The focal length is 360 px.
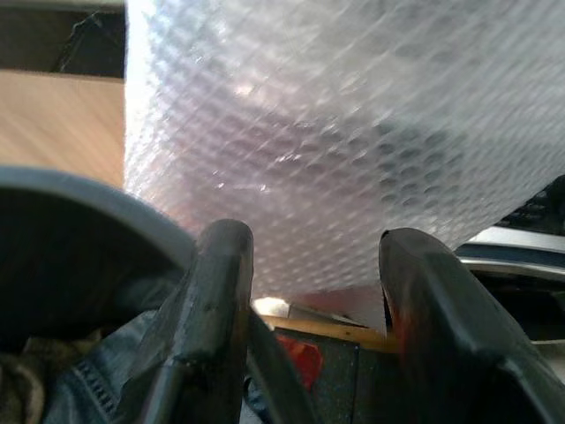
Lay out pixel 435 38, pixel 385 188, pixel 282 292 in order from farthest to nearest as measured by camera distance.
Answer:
1. pixel 282 292
2. pixel 385 188
3. pixel 435 38

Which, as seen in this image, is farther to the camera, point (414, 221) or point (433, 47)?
point (414, 221)

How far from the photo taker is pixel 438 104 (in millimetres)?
122

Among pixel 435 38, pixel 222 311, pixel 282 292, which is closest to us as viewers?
pixel 222 311

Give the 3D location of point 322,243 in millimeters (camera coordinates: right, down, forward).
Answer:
(18, 16, 176)

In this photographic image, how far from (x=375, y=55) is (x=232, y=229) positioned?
0.217ft

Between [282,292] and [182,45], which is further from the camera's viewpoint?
[282,292]

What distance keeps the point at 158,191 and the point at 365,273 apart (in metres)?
0.118

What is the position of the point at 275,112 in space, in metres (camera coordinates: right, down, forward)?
(-0.004, -0.034, 0.125)

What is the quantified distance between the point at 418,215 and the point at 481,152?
3.8 cm

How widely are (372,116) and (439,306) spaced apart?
0.244ft

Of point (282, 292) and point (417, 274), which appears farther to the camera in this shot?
point (282, 292)

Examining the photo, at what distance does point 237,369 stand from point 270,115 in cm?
8.6

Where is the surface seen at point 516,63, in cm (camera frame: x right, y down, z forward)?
(7.5, -4.8, 11.7)

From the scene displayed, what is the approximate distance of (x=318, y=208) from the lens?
0.159 m

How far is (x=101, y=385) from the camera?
260mm

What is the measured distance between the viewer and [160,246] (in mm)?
155

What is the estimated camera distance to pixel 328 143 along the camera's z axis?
0.131m

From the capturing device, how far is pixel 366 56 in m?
0.106

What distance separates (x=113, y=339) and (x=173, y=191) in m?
0.176

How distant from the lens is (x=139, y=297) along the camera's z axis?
10.51 inches

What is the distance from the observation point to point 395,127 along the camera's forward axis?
12.4cm

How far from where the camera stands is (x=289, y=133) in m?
0.131
